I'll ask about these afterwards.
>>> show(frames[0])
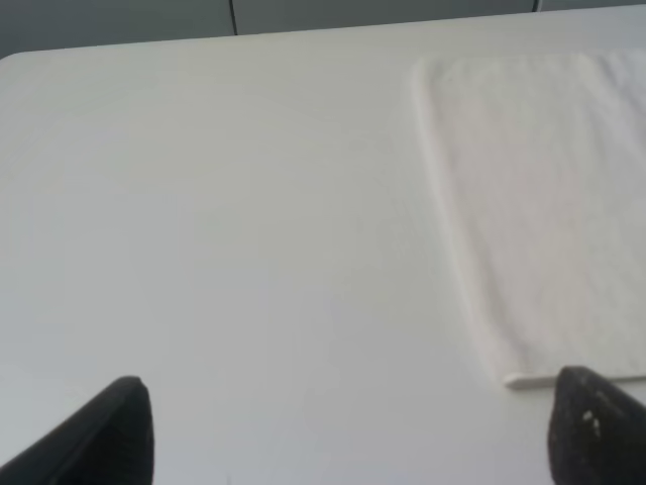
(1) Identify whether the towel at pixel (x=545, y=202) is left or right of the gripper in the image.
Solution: right
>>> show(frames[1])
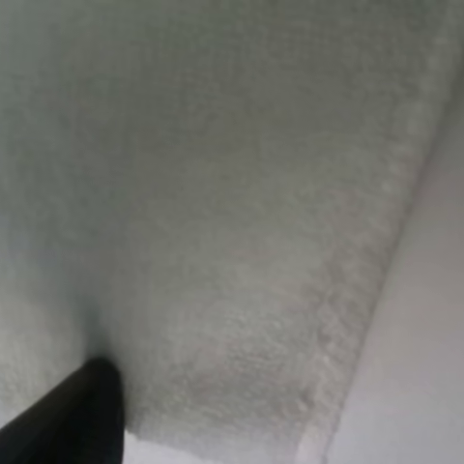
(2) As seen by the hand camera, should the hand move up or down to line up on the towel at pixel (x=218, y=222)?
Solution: up
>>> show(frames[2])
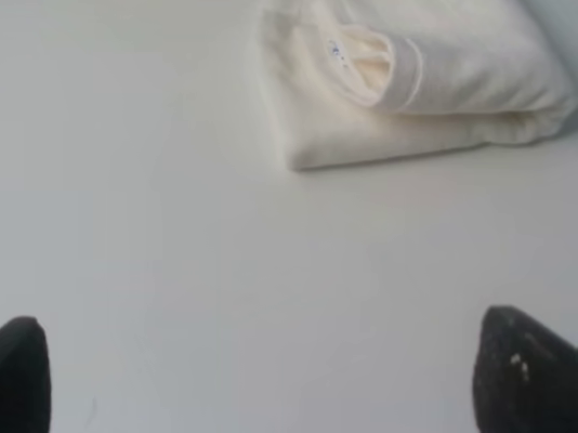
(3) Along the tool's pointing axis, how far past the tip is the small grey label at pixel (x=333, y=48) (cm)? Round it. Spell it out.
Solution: forty centimetres
